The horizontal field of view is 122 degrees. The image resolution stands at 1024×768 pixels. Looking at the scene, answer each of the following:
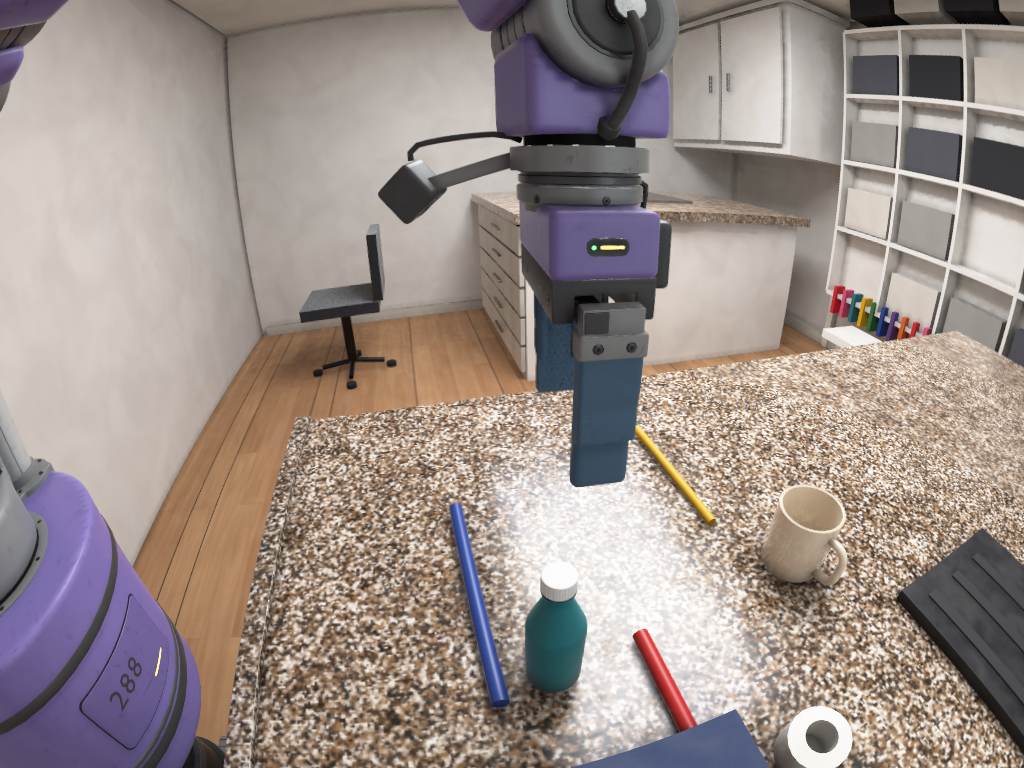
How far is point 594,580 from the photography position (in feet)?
1.755

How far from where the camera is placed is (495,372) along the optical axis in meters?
3.109

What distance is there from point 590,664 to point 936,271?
3156mm

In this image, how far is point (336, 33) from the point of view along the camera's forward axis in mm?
2957

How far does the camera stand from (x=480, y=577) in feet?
1.791

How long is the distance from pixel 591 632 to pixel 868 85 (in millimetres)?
3517

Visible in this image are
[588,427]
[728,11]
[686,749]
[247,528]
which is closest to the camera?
[588,427]

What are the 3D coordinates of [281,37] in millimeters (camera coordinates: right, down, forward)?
(-1856, -2790, 2850)

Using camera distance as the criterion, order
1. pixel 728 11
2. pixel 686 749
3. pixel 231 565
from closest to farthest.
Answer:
1. pixel 686 749
2. pixel 231 565
3. pixel 728 11

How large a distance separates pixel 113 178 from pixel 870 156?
4.302 metres

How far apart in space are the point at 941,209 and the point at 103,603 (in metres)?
3.590

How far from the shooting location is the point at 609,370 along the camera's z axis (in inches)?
8.11

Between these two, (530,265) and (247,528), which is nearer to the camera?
(530,265)

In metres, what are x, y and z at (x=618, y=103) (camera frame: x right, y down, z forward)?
(0.045, -0.118, 0.176)

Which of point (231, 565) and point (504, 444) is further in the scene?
point (231, 565)

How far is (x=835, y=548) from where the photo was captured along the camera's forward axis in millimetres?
440

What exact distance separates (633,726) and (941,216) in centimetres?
308.0

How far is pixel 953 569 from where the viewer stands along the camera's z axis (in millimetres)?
425

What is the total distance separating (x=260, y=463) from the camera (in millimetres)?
2237

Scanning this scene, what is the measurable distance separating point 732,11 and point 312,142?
348.0cm

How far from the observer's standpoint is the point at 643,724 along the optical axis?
1.192 feet

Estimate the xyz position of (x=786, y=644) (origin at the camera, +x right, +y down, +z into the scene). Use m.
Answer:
(0.304, 0.289, 0.417)

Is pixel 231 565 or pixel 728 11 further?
pixel 728 11
